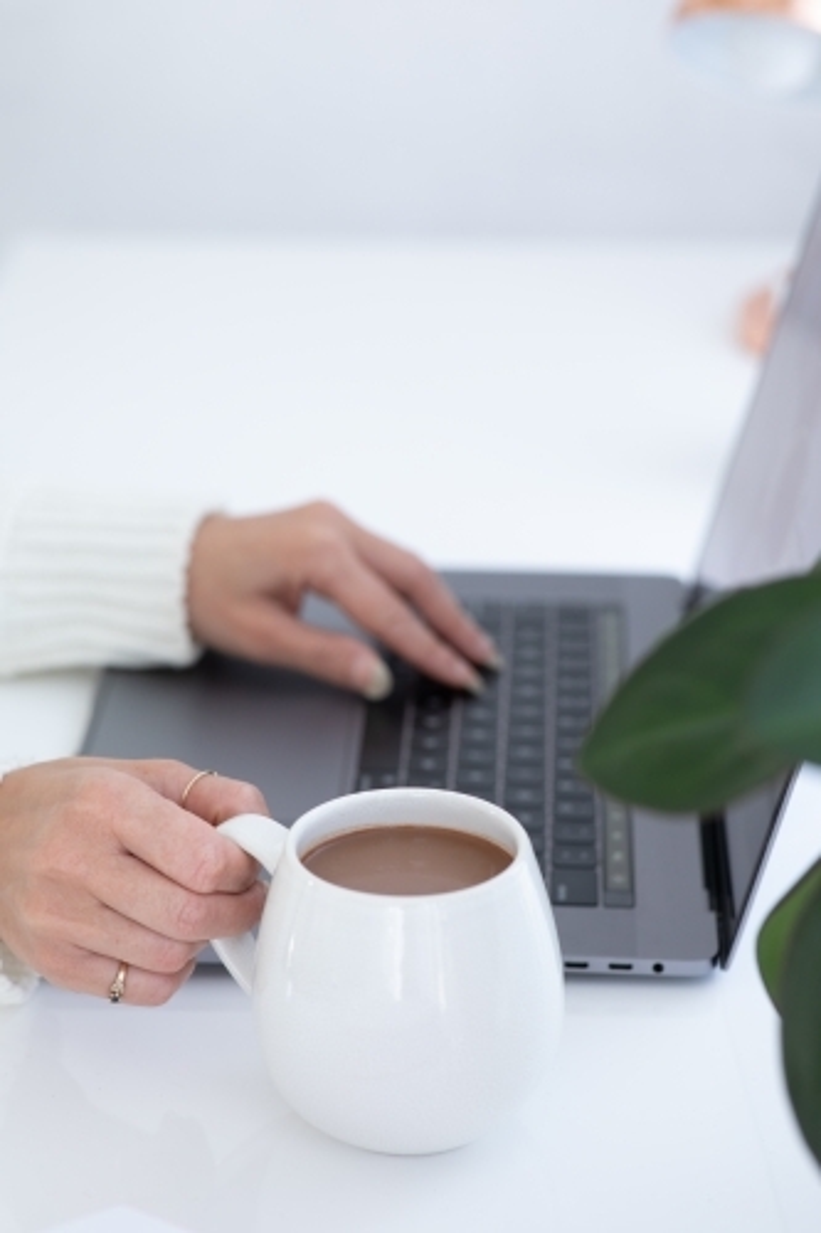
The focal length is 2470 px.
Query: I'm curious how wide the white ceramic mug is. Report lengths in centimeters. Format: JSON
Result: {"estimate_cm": 9.6}
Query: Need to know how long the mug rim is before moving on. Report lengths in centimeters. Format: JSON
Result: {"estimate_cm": 7.5}
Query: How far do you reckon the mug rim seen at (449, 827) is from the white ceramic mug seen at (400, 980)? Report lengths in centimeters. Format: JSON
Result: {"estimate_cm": 6.9}
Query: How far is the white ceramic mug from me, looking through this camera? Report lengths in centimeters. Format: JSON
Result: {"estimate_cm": 73.0}
